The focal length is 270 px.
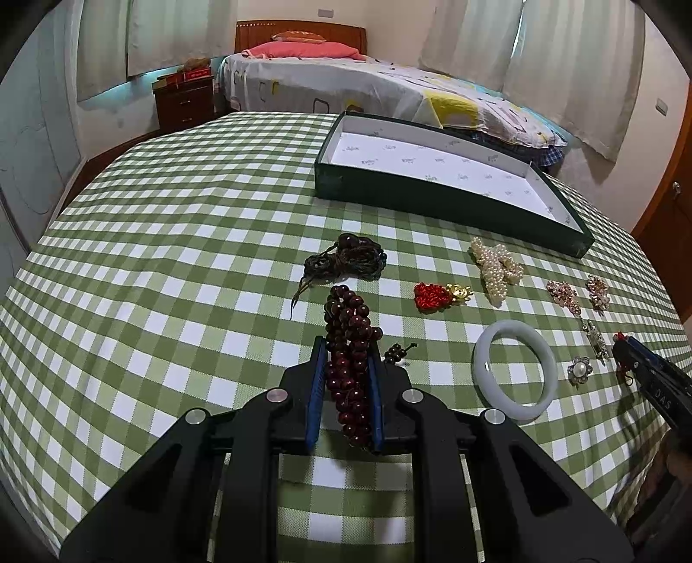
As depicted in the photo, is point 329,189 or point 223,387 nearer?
point 223,387

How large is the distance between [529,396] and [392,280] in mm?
123

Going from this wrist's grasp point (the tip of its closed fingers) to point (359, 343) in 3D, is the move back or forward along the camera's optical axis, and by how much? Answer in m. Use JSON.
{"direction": "back", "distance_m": 0.025}

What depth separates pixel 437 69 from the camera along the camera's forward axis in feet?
5.034

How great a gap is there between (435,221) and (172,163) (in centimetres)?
32.8

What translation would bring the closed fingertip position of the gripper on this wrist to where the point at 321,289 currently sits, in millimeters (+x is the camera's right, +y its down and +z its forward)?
(-15, -28, 35)

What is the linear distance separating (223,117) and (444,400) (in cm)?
64.1

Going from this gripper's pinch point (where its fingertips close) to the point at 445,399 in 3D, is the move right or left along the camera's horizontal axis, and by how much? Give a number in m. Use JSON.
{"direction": "right", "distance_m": 0.053}

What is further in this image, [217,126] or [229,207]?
[217,126]

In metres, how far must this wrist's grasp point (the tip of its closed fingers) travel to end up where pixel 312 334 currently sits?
0.024

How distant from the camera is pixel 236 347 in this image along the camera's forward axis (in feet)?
0.435

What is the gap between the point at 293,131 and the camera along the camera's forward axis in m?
0.350

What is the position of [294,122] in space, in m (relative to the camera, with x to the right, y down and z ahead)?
(-0.085, -0.254, 0.372)

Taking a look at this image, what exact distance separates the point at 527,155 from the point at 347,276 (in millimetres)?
1250

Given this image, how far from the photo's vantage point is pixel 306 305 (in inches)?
6.18

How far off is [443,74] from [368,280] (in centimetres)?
221.6

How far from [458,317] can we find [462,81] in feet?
6.837

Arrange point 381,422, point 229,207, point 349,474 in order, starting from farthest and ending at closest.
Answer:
point 229,207, point 349,474, point 381,422

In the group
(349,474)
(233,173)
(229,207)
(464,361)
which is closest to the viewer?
(349,474)

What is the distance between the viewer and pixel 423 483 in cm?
4.3

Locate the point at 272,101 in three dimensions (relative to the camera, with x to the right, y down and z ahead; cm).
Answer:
(-34.5, -82.5, 100.0)

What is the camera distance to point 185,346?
12.7cm

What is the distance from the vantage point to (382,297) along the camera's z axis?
0.549 ft

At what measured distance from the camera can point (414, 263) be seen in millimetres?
191

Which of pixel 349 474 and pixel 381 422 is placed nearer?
pixel 381 422

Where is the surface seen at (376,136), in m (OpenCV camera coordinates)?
(0.044, -0.217, 0.363)

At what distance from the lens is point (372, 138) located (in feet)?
1.164
